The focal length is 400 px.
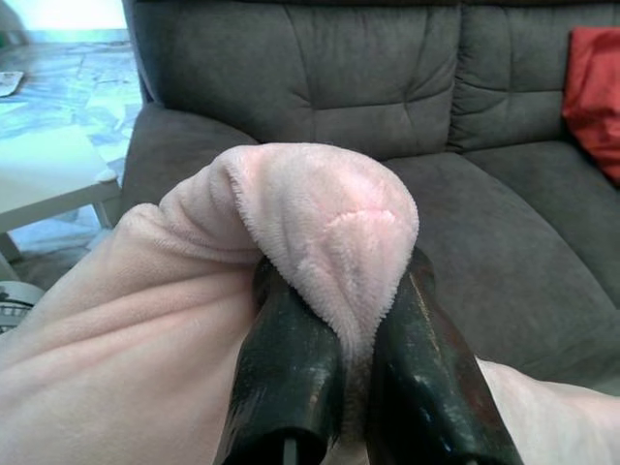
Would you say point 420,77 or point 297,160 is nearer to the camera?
point 297,160

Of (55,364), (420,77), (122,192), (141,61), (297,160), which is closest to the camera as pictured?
(297,160)

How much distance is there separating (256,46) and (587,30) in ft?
2.529

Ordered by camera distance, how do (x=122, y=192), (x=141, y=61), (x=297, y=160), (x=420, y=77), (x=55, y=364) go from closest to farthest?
(x=297, y=160) < (x=55, y=364) < (x=122, y=192) < (x=141, y=61) < (x=420, y=77)

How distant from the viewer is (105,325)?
0.335 ft

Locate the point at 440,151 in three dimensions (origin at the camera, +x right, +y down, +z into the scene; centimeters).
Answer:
(30.3, -18.5, 92.7)

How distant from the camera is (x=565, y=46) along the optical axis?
909mm

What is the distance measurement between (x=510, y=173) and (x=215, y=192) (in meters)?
0.906

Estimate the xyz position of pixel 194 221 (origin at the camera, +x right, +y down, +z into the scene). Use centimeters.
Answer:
(-3.0, -0.2, 10.1)

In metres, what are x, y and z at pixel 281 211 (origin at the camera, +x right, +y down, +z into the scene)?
(-0.005, -0.003, 0.067)

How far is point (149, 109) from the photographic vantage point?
0.738m

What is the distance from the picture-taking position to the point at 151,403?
94mm

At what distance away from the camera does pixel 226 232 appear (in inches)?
3.79

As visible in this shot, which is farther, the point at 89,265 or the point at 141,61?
the point at 141,61

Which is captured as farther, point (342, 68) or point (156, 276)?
point (342, 68)

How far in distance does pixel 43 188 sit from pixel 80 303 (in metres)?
0.931

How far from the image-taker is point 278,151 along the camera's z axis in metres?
0.083

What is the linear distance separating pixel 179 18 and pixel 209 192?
0.688 meters

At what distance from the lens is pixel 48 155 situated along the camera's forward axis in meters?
0.959

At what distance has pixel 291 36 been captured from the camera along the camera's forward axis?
720 mm

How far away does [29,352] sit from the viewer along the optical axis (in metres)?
0.100

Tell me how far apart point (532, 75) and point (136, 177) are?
0.892 metres
